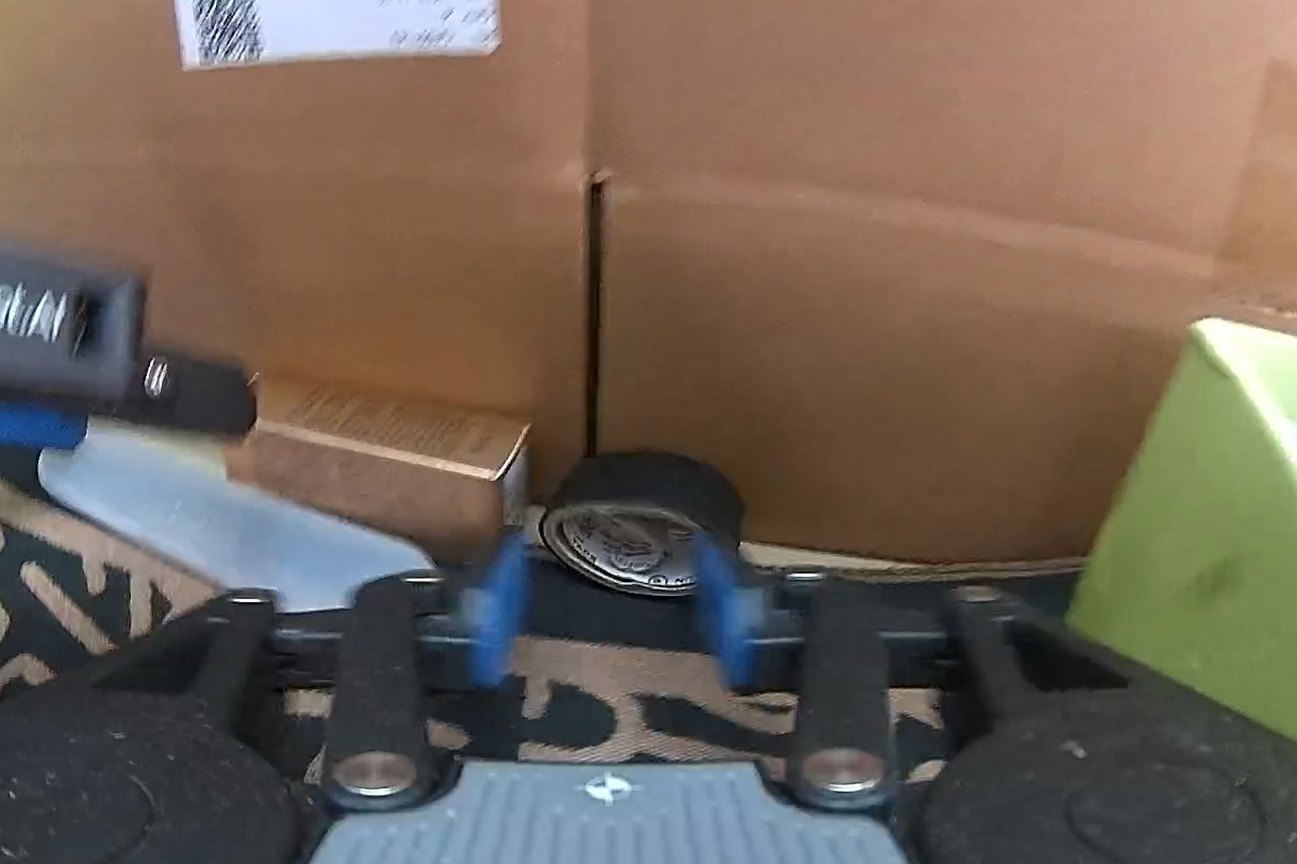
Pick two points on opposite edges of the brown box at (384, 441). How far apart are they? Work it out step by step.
Real span ≈ 3.3 cm
Endpoints: (368, 524), (393, 397)
Span in the image = √((393 − 368)² + (524 − 397)²) = 129 px
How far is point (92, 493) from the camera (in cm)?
18.0
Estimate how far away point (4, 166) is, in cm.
18.4
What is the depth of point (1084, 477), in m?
0.18
